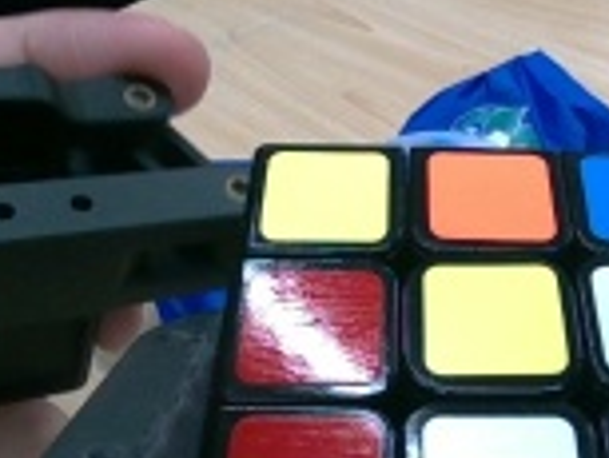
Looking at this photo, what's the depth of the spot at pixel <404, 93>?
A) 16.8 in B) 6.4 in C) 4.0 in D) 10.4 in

A

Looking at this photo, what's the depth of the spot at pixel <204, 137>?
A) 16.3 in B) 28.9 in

A

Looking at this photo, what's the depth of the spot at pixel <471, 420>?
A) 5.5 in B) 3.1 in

B

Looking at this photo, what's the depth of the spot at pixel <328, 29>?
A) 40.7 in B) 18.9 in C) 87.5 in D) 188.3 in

B

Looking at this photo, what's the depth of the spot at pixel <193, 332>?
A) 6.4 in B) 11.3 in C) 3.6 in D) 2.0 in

C

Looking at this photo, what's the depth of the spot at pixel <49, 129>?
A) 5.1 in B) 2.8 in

A

